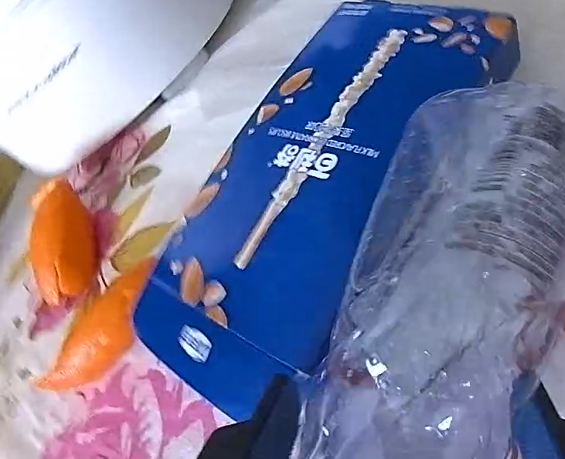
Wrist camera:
Measure how far the surface at <76, 122> and the surface at <134, 52> are from each other.
[1] 6 centimetres
[2] 11 centimetres
1
Please tell me the depth of the surface at <338, 195> as seen from the camera.
[1] 7 centimetres
[2] 16 centimetres
[3] 33 centimetres
2
In terms of distance to the camera, which is greater: the surface at <309, 266> or the surface at <17, 356>?
[1] the surface at <309, 266>
[2] the surface at <17, 356>
2
The surface at <76, 122> is less than 20 centimetres from camera, true?
[1] Yes
[2] No
2
What is the distance between the camera and the surface at <264, 83>?
[1] 54 centimetres
[2] 25 centimetres
[3] 12 centimetres
[4] 115 centimetres
2
